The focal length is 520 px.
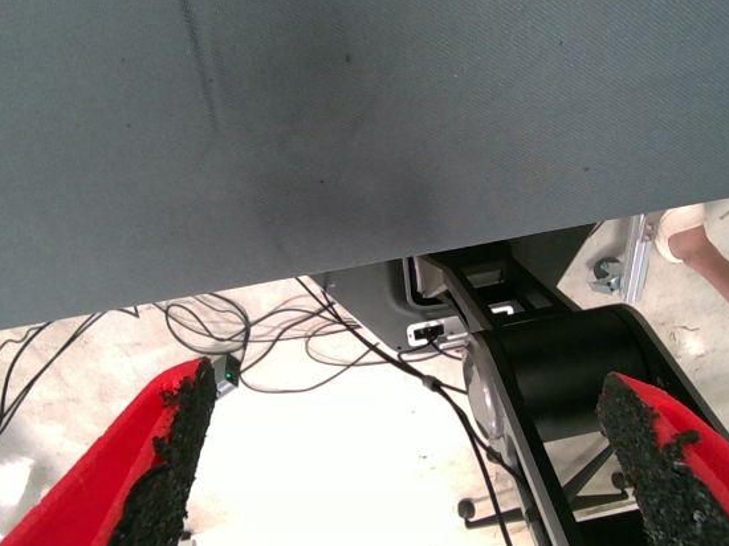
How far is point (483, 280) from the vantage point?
809 millimetres

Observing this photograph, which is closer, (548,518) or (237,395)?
(548,518)

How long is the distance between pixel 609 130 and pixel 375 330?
82.6 cm

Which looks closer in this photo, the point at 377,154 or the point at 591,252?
the point at 377,154

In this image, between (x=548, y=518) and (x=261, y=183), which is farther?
(x=548, y=518)

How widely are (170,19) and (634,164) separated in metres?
0.184

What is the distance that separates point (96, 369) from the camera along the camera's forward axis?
135.8 cm

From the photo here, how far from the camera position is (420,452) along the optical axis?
1.733 metres

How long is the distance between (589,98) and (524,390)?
1.142 feet

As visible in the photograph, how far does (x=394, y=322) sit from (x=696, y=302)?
3.449 feet

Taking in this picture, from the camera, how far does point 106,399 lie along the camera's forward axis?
142.5 centimetres

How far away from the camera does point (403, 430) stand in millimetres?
1656

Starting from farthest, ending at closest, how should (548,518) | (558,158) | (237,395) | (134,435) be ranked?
(237,395) → (548,518) → (558,158) → (134,435)

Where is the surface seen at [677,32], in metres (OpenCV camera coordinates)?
(0.113, -0.087, 0.182)

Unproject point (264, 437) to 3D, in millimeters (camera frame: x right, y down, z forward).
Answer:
(-310, 510, 1599)

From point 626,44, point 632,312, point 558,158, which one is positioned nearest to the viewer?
point 626,44

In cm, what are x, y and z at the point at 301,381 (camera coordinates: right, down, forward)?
(-18.1, 31.0, 148.6)

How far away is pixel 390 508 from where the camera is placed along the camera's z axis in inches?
74.61

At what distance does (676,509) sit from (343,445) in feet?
5.503

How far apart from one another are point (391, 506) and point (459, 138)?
1.924m

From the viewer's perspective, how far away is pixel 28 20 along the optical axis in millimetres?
152

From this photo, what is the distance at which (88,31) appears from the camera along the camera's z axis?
15.6 centimetres

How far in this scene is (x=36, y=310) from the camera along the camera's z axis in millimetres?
213
